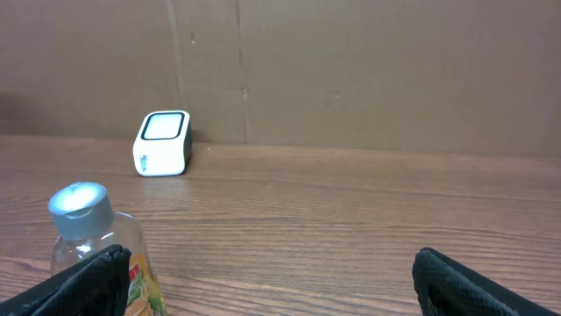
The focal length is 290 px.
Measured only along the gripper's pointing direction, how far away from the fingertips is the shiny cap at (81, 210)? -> 2.8 in
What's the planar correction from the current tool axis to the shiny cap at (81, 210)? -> left: 4.8 in, then down: 1.2 in
